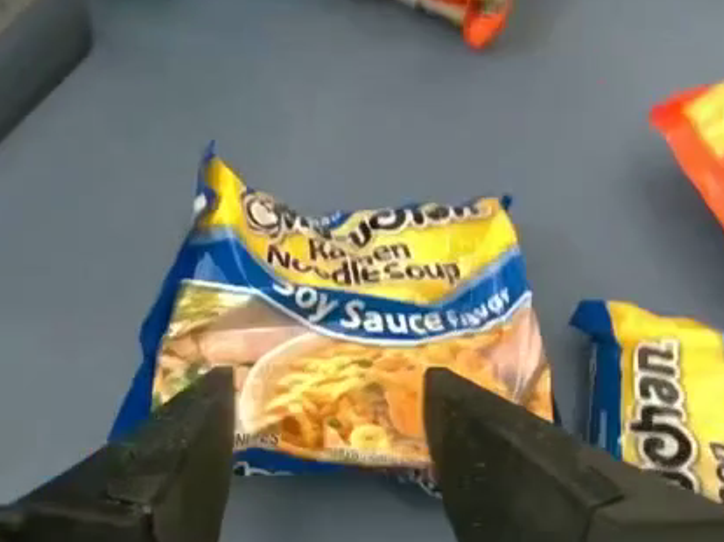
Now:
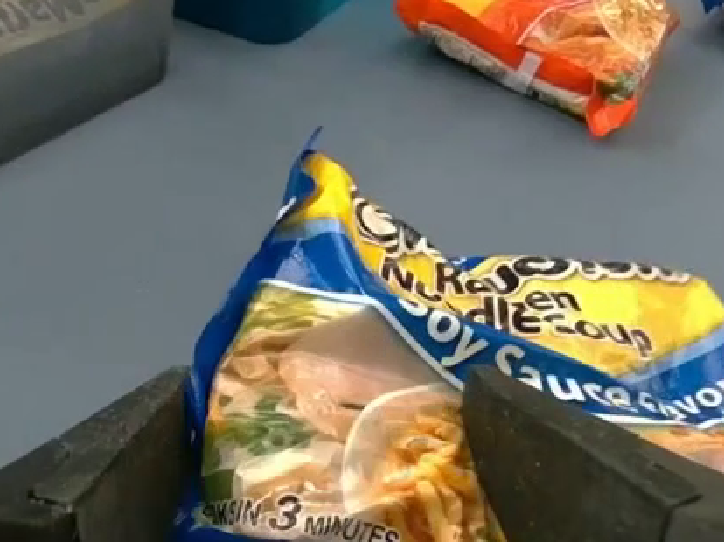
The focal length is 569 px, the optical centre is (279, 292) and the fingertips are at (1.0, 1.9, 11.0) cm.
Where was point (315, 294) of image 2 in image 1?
[220, 288]
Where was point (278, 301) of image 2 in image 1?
[196, 296]
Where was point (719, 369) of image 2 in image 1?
[501, 283]
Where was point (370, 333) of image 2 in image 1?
[257, 312]
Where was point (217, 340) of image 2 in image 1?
[156, 325]
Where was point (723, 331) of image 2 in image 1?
[508, 253]
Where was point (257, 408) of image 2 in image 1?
[187, 373]
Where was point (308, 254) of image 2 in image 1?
[214, 257]
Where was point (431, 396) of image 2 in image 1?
[301, 344]
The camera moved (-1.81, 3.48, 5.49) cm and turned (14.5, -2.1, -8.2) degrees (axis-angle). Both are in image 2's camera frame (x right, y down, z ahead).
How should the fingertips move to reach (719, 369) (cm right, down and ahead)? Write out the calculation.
In image 1: (501, 283)
Lens distortion: small
Without the rotation = (501, 283) rotated by (-14.5, 2.1, 8.2) degrees = (522, 466)
Shift in x = 522 - 719 = -197 px
Pixels from centre = 522 - 279 = 243 px
Depth = (focal length · move right - pixels from centre · move ahead) / shift = (569 · (-1.81) - 243 · 5.49) / (-197) = (-1029.89 - 1334.07) / (-197) = -2363.96 / (-197) = 12.0 cm
Right of the camera = (x - centre x) · depth / focal length = (719 - 279) · 12.0 / 569 = 9.3 cm
Down from the camera = (y - centre y) · depth / focal length = (369 - 292) · 12.0 / 569 = 1.6 cm
From the fingertips = (right, down, depth) - fingertips = (9.3, 1.6, 12.0) - (1.0, 1.9, 11.0) = (8.3, -0.3, 1.0) cm
If I closed now, would that point be between the fingertips? no
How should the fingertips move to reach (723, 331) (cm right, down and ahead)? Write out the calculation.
In image 1: (508, 253)
Lens distortion: small
Without the rotation = (508, 253) rotated by (-14.5, 2.1, 8.2) degrees = (531, 435)
Shift in x = 531 - 723 = -192 px
Pixels from centre = 531 - 279 = 252 px
Depth = (focal length · move right - pixels from centre · move ahead) / shift = (569 · (-1.81) - 252 · 5.49) / (-192) = (-1029.89 - 1383.48) / (-192) = -2413.37 / (-192) = 12.6 cm
Right of the camera ≈ 10.0 cm
Down from the camera ≈ 0.9 cm
From the fingertips = (right, down, depth) - fingertips = (10.0, 0.9, 12.6) - (1.0, 1.9, 11.0) = (9.0, -1.0, 1.6) cm
If I closed now, would that point be between the fingertips? no
